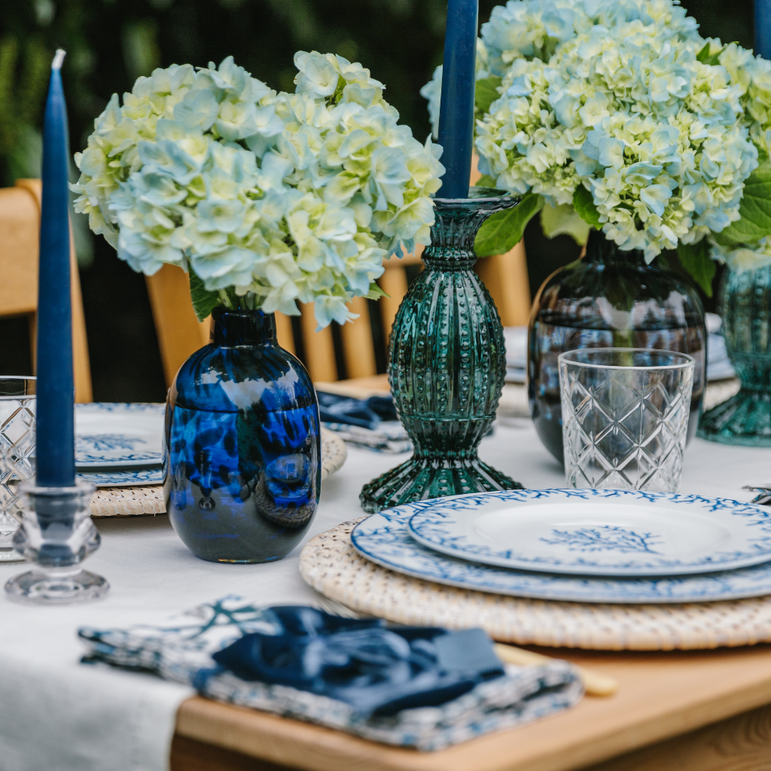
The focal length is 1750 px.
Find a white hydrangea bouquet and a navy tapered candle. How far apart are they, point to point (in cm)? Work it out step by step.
White hydrangea bouquet: at (259, 184), depth: about 96.0 cm
Navy tapered candle: at (55, 303), depth: about 89.9 cm
Gap across the image: about 12.1 cm
Depth gap = 96.0 - 89.9 = 6.1 cm
Distance = sqrt(gap across the image^2 + depth gap^2) = sqrt(12.1^2 + 6.1^2) = 13.6 cm
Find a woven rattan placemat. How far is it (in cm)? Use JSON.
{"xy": [156, 491], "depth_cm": 113.3}
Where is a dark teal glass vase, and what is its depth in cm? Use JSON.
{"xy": [446, 365], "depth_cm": 115.2}
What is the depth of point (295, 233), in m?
0.962
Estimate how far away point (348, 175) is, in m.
0.999
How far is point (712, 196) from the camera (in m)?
1.200
